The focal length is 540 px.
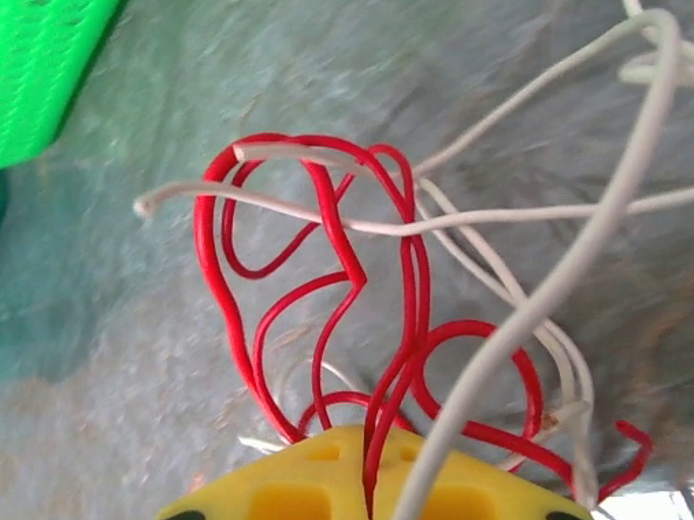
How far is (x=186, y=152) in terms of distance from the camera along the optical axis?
0.578ft

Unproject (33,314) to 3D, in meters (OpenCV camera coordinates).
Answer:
(-0.188, 0.032, 0.328)

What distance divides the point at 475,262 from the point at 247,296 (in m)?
0.08

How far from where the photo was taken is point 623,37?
82mm

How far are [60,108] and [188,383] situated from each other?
0.12 m

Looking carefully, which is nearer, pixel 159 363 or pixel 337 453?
pixel 337 453

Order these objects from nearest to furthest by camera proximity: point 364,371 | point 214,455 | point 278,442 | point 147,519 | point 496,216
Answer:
point 496,216 → point 364,371 → point 278,442 → point 214,455 → point 147,519

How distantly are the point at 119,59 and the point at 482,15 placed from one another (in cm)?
14.5

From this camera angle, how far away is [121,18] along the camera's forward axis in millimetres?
185

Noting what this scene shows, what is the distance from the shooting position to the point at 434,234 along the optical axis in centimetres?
11.6

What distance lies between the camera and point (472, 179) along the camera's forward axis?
10.7 cm

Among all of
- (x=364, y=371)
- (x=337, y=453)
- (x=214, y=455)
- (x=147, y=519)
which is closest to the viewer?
(x=337, y=453)

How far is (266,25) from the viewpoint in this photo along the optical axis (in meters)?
0.14

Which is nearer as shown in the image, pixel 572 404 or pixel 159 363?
pixel 572 404

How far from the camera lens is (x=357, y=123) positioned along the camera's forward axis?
0.407 ft

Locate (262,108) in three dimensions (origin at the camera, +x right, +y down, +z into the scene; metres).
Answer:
(-0.023, -0.041, 0.146)

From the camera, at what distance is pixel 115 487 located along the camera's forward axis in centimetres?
29.6

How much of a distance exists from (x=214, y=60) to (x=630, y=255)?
0.406ft

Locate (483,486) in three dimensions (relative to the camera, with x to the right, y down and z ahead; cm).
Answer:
(1.8, 3.0, 7.0)

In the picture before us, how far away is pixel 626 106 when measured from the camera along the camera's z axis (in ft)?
0.28

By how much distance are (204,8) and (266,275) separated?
7.9 cm

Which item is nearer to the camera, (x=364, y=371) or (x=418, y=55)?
(x=418, y=55)

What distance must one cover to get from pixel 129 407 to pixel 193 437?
5.7cm
